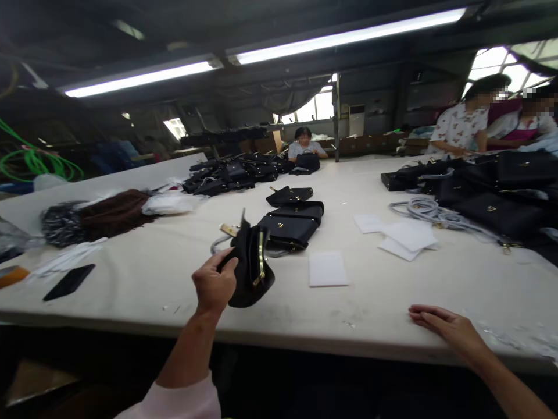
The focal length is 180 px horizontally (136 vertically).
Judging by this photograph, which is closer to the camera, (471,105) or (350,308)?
(350,308)

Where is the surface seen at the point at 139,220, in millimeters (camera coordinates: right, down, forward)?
(-827, 87, 1192)

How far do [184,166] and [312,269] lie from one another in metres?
1.723

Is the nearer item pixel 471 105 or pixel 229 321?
pixel 229 321

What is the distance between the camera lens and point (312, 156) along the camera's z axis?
1.748 metres

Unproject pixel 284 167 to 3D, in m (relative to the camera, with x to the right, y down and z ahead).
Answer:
(0.055, -0.524, 1.702)

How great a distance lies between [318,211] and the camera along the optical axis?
2.638 ft

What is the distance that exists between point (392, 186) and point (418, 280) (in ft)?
2.381

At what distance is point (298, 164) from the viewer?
1704 millimetres

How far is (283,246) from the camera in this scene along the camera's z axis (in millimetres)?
671

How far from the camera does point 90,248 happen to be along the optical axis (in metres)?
0.979

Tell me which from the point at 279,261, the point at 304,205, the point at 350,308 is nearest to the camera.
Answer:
the point at 350,308

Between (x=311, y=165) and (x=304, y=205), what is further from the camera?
(x=311, y=165)

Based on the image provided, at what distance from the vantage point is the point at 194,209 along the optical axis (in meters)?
1.167

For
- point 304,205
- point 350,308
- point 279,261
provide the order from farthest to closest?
point 304,205
point 279,261
point 350,308

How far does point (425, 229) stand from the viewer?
630 millimetres

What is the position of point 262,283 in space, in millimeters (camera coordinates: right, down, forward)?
(-34, 217, 412)

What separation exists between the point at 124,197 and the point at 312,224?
3.646 ft

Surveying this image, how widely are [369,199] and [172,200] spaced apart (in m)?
1.166

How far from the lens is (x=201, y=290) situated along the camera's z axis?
304mm

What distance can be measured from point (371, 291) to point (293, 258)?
0.877 feet

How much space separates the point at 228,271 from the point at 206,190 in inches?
46.73

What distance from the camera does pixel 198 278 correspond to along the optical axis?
0.313 meters
